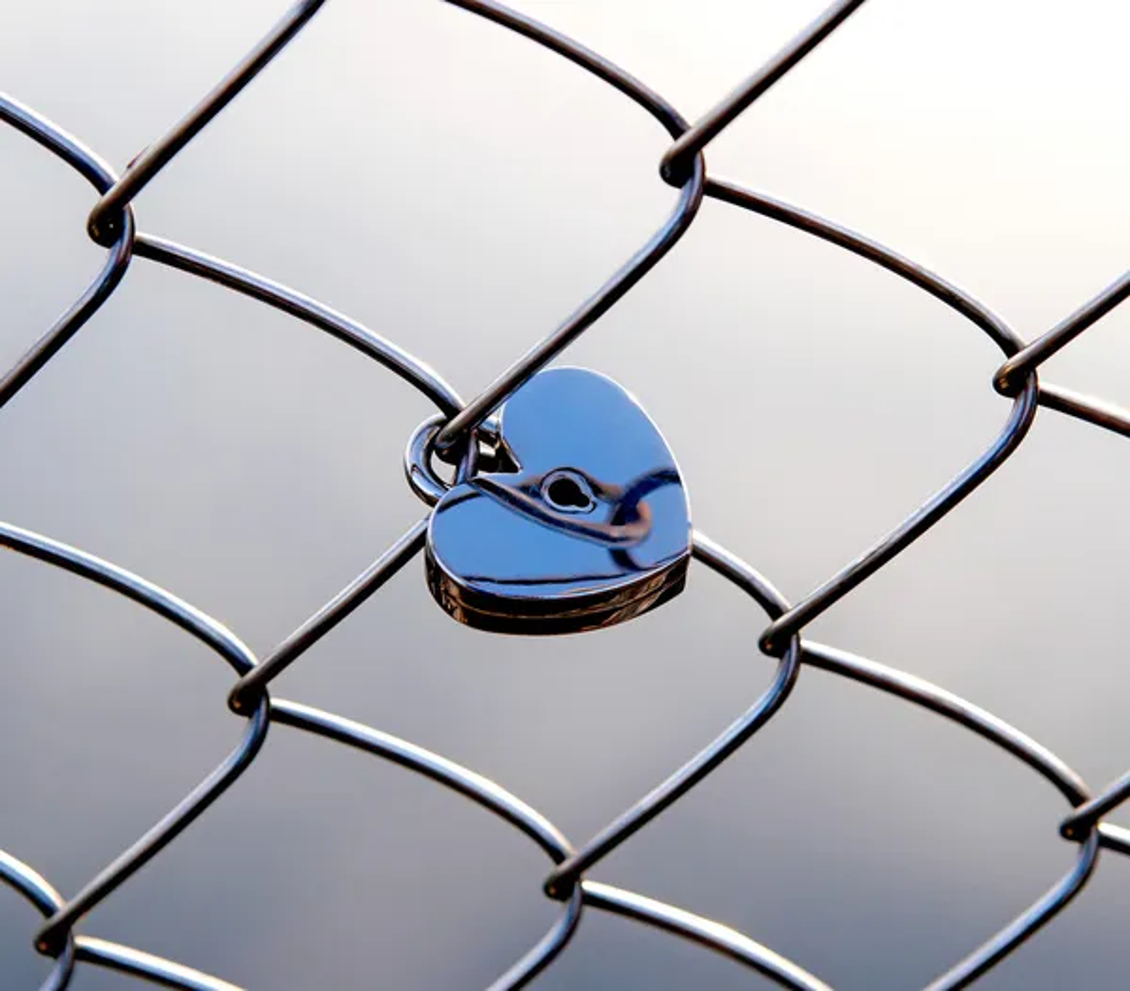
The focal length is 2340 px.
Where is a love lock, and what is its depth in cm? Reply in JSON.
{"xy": [564, 515], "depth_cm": 31.0}
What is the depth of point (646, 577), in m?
0.31
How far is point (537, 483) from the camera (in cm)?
31.2
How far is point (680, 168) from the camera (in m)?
0.31
